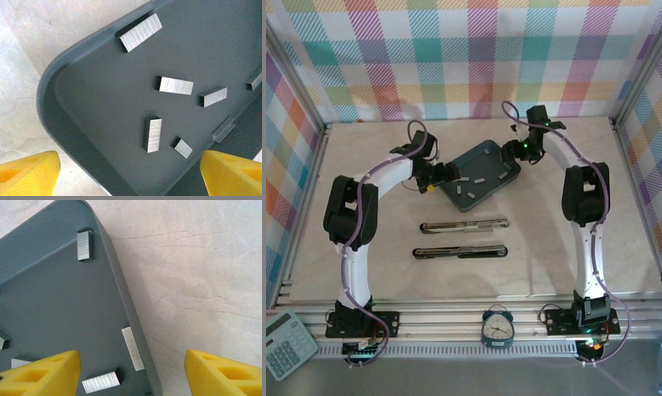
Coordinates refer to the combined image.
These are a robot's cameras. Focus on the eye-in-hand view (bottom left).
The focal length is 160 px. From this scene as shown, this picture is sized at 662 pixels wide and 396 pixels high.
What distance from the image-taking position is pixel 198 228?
124 millimetres

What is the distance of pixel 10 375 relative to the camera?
2.54 inches

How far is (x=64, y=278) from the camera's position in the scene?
0.538ft

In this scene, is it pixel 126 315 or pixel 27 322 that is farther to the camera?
pixel 27 322

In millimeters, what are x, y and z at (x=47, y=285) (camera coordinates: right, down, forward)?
(-87, -14, 171)

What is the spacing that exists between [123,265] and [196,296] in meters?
0.066

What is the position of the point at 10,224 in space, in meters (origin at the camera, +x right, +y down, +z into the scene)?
(-0.141, -0.088, 0.189)

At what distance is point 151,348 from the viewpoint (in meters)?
0.136

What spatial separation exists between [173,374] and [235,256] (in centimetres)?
10.3

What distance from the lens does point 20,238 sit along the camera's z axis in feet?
0.456

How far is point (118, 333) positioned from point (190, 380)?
2.93 inches

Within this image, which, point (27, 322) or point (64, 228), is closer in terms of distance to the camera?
point (64, 228)

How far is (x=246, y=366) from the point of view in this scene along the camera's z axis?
6.9cm

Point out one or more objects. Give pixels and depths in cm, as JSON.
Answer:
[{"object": "staple strip", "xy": [133, 348], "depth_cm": 13.7}]

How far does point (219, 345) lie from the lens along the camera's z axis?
11.9cm

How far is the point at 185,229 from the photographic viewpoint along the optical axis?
12.7 cm

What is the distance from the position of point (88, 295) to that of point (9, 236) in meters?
0.081

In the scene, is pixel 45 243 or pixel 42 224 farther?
pixel 45 243
